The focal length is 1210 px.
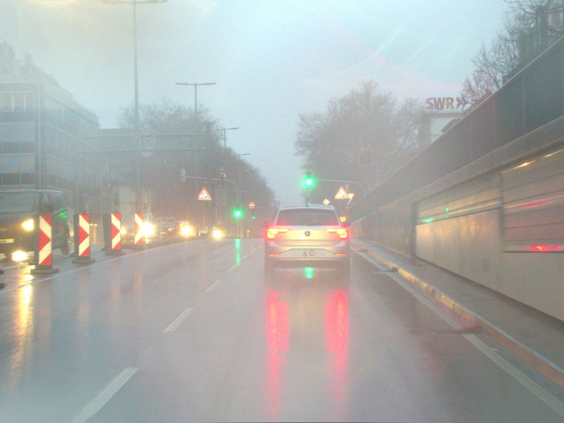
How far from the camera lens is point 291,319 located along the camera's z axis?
74.5ft

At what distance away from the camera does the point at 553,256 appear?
46.2 ft

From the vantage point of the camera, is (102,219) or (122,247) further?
(122,247)

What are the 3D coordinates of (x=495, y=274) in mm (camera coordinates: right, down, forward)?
(3093, 904, 17488)

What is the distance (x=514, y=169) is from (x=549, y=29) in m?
26.7

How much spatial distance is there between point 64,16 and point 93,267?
276 inches

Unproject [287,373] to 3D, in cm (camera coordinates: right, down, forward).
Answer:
(10, 301, 2256)

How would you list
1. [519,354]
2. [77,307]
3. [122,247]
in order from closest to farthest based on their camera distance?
[519,354] < [77,307] < [122,247]

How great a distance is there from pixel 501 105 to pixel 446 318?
13.9 feet

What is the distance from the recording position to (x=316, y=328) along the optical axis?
22761mm

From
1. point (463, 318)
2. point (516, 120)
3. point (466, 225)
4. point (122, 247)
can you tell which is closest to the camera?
point (463, 318)

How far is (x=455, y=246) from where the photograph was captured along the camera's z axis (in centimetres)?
2205

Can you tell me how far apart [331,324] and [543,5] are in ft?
67.7

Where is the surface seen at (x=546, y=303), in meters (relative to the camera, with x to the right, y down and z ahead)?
(2.99, 1.03, 13.61)

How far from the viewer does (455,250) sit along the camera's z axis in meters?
22.3

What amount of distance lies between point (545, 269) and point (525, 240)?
1431mm

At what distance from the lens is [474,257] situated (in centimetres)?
1971

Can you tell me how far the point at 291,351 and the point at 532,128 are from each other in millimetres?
8286

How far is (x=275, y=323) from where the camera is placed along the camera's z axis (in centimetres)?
2269

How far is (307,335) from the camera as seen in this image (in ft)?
74.5

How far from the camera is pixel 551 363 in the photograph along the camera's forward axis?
34.9 ft

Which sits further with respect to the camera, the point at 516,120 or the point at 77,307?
the point at 77,307

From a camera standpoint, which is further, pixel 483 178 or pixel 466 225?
pixel 466 225
